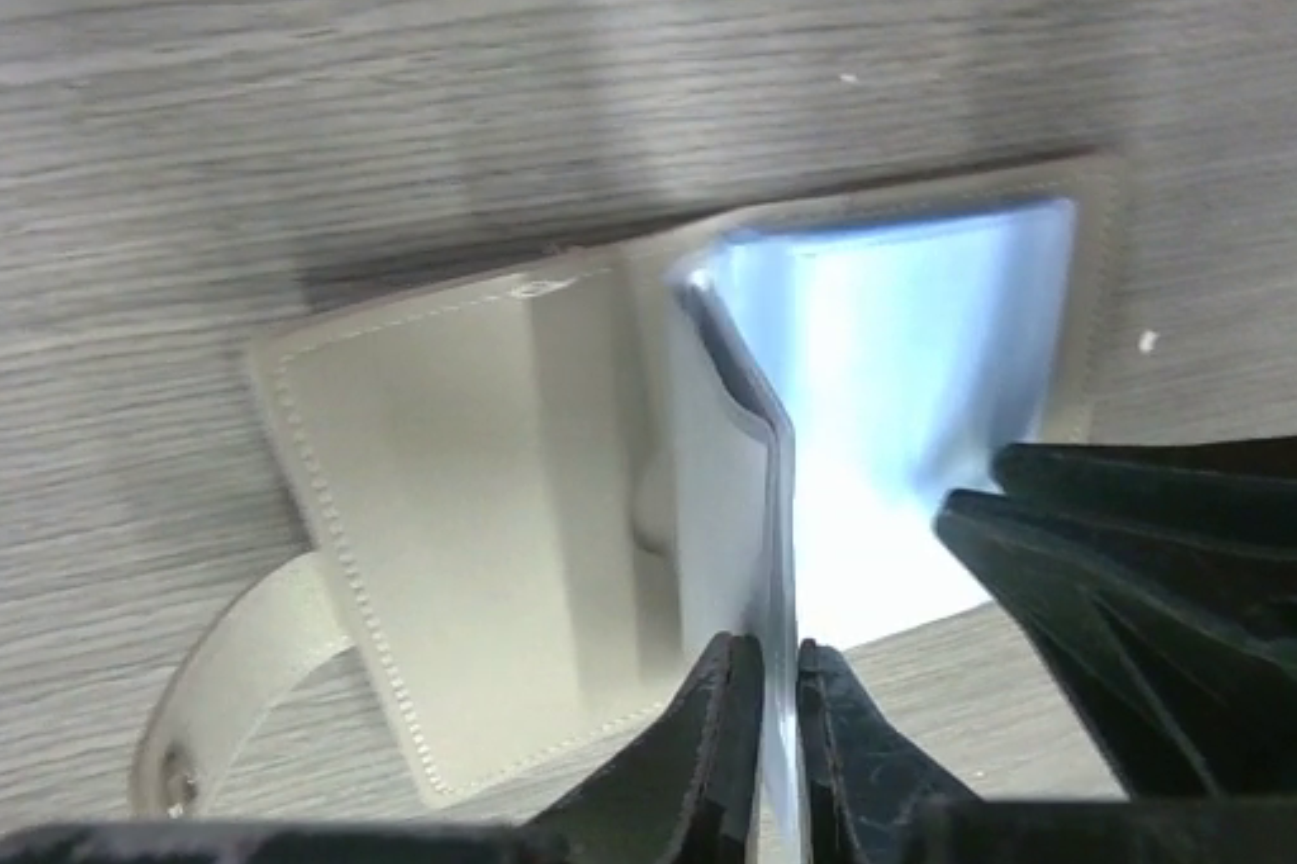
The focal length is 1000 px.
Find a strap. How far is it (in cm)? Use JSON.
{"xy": [279, 632], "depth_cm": 17.9}
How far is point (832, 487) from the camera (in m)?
0.203
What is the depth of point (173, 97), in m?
0.137
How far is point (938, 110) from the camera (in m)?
0.176
